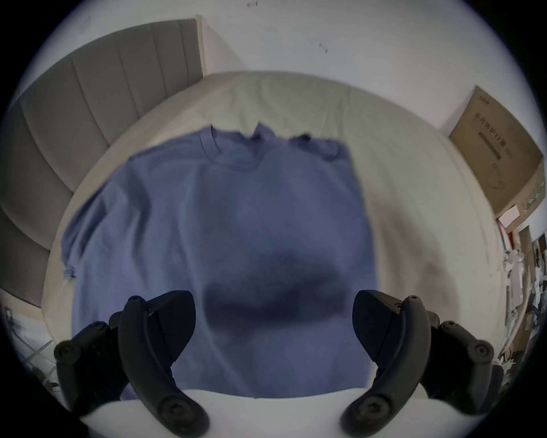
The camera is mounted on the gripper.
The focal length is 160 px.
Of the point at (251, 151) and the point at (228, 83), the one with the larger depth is the point at (228, 83).
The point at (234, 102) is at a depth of 30.4 centimetres.
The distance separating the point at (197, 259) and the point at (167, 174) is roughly 12.5 centimetres.
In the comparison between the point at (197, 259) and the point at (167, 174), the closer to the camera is the point at (197, 259).
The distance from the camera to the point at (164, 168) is 18.0 centimetres.
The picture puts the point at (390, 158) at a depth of 22.9 centimetres.
